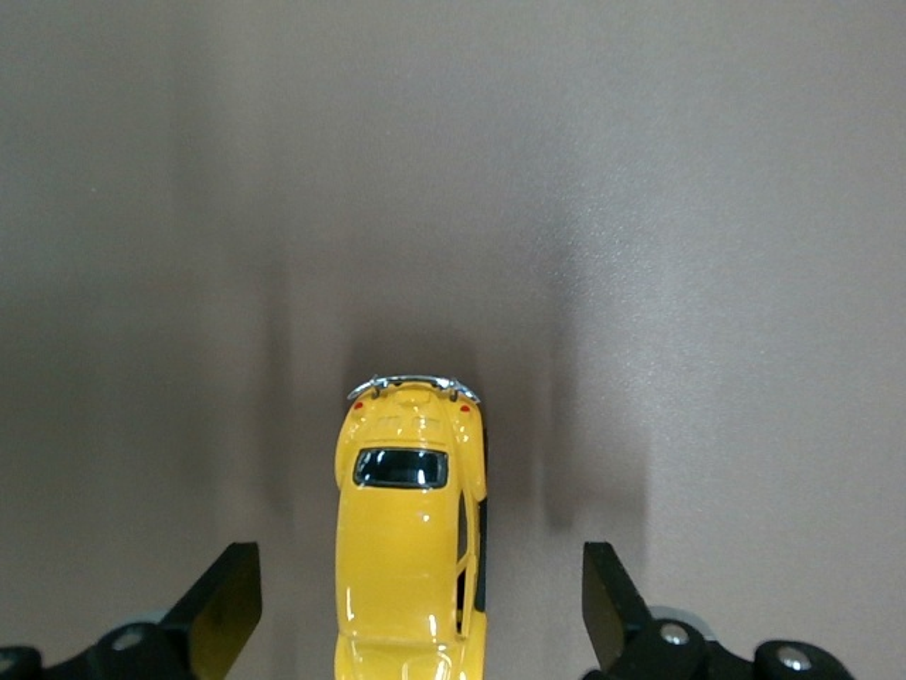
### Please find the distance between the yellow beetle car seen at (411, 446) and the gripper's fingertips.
3.7 cm

